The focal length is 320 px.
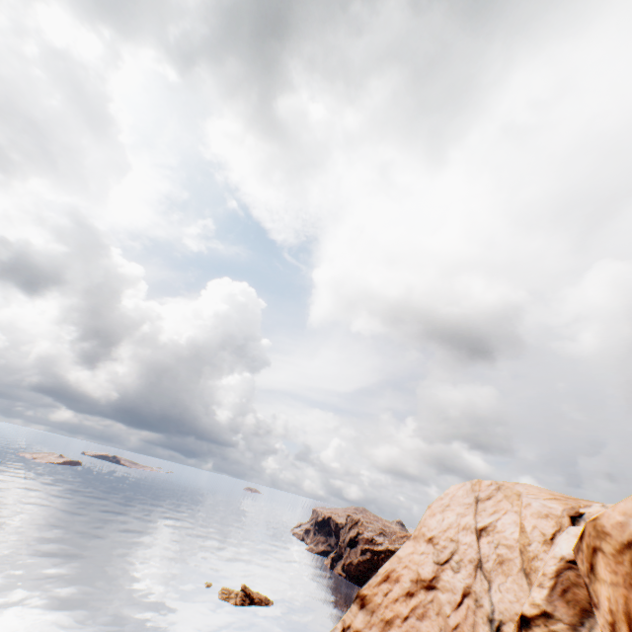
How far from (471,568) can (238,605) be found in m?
44.6

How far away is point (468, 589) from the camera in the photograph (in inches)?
1300

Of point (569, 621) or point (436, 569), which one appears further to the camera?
point (436, 569)

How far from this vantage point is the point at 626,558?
31.7ft

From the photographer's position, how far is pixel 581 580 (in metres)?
15.3

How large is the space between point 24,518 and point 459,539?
92.5 m

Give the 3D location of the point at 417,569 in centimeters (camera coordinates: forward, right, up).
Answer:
(3916, 1254, -3139)

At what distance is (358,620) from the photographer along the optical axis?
3909 cm

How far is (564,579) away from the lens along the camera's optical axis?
1555cm

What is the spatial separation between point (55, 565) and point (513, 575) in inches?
2753

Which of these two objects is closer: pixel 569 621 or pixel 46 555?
pixel 569 621

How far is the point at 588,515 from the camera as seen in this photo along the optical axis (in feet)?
86.7

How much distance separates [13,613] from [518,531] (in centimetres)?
6002

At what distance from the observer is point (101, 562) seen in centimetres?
5975

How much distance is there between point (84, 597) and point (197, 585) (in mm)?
20901

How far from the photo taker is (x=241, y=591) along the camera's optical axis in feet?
194

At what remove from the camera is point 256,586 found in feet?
221

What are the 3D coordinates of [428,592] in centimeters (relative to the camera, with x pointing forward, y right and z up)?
(3622, 1285, -3175)

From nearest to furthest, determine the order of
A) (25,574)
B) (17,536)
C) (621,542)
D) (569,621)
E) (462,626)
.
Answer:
(621,542), (569,621), (462,626), (25,574), (17,536)

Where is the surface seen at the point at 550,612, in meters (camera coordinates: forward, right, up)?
(14.62, 10.85, -13.73)

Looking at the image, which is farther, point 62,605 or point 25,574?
point 25,574

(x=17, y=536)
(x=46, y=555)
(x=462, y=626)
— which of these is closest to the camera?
(x=462, y=626)

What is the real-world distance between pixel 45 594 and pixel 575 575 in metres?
64.3
